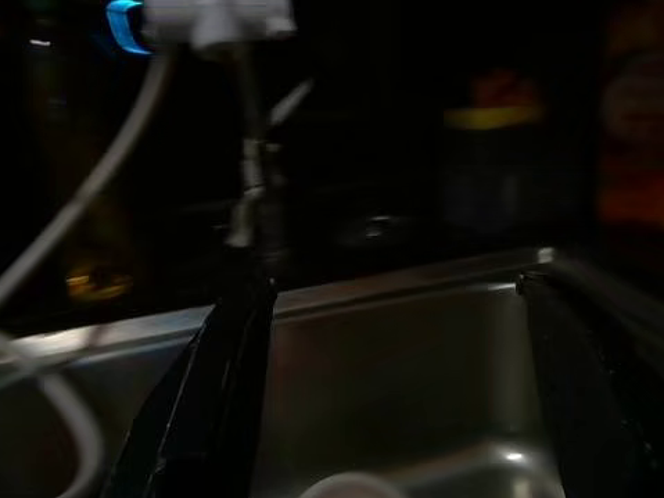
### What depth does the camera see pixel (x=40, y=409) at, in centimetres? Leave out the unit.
44.5

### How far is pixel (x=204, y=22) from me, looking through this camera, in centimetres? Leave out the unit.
31.4

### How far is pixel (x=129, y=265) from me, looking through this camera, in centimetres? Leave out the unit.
52.1

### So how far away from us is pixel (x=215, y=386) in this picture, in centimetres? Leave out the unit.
7.7

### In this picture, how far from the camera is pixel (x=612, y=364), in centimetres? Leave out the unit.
7.8

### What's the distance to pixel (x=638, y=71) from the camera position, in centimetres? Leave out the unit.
46.1

